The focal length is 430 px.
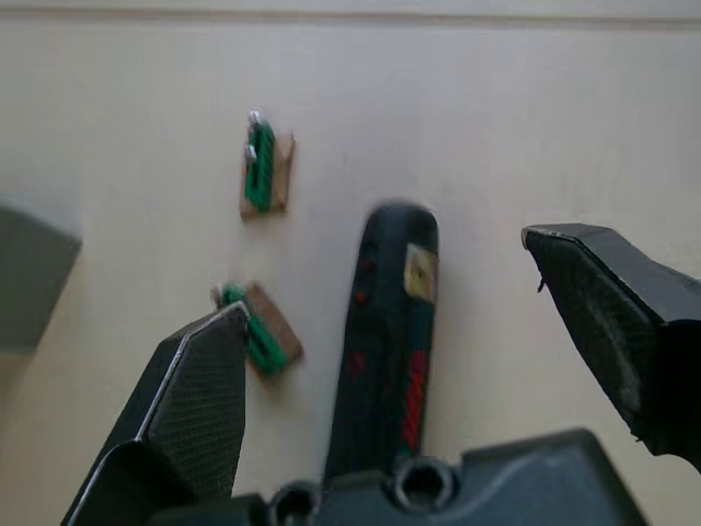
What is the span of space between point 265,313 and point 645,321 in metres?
0.157

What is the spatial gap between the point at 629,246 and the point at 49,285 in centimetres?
23.9

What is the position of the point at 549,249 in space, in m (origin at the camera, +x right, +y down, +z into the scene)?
(0.041, -0.002, 0.088)

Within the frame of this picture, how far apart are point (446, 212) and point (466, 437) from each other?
99 mm

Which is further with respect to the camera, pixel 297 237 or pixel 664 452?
pixel 297 237

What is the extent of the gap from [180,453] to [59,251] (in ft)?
0.622

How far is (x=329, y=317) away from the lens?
0.192 m

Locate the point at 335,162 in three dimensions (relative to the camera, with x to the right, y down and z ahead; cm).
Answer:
(-0.8, -4.9, 21.5)

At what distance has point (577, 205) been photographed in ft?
0.656

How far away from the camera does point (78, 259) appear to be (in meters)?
0.210

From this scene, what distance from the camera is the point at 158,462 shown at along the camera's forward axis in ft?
0.207

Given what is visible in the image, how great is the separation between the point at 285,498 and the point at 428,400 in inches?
4.89

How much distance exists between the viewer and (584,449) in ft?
0.157

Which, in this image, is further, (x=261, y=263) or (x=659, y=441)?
(x=261, y=263)

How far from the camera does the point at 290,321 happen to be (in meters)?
0.193

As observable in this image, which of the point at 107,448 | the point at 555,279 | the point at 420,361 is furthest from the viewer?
the point at 420,361

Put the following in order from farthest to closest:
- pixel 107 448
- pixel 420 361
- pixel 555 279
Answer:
pixel 420 361 > pixel 555 279 > pixel 107 448

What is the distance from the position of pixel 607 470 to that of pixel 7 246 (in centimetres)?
23.6

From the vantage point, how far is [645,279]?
0.065 meters

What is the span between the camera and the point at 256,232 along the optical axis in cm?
20.8

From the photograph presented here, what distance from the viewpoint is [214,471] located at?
0.243 ft

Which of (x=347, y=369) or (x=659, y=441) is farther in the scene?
(x=347, y=369)

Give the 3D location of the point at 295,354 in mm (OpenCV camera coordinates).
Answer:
(-24, 41, 188)
